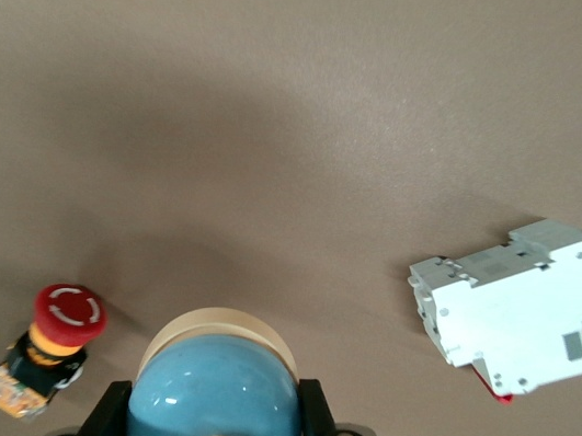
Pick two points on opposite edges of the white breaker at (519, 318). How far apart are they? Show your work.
True size: about 6.9 cm
Edges: (495, 246), (542, 385)
Size in pixels = sqrt((542 - 495)^2 + (385 - 246)^2) = 147 px
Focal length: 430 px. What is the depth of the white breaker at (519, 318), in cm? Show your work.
Distance = focal length * true size / size in pixels = 430 * 6.9 / 147 = 20.2 cm
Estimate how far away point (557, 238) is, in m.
0.19
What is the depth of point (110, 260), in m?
0.23
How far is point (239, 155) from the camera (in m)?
0.21
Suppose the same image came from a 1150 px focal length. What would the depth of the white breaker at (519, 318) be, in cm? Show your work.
Distance = focal length * true size / size in pixels = 1150 * 6.9 / 147 = 54.0 cm
